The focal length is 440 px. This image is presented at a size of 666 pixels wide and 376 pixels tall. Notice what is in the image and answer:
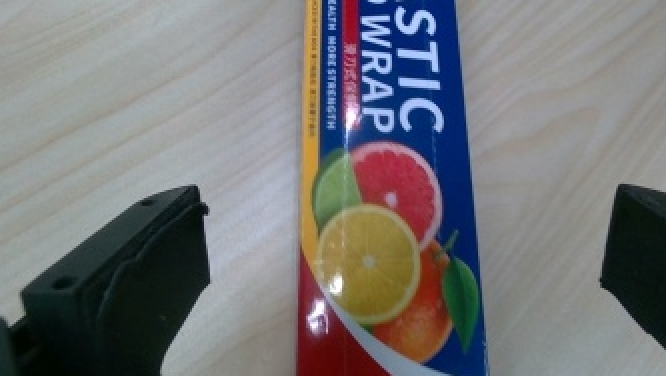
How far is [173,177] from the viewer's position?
0.173 meters

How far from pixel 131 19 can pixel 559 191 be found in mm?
201

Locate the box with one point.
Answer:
(389, 183)

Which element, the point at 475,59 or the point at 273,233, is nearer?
the point at 273,233

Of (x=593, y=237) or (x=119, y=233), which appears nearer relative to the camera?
(x=119, y=233)

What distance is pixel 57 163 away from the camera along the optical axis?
0.558 ft

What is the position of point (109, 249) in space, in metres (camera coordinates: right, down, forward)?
(-0.035, 0.009, 0.070)

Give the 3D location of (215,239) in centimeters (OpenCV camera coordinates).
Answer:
(-4.4, 1.9, 16.9)

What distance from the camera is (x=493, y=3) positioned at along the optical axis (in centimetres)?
21.1

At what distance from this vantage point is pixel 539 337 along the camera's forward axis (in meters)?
0.171

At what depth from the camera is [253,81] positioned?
18.7 centimetres

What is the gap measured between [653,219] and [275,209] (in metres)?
0.128

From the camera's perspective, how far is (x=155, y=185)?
172mm

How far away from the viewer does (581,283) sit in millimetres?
178

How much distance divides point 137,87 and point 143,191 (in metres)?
0.044

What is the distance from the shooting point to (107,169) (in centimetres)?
17.2

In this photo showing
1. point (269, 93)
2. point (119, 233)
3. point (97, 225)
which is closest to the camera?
point (119, 233)

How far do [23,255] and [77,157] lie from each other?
3.9 cm
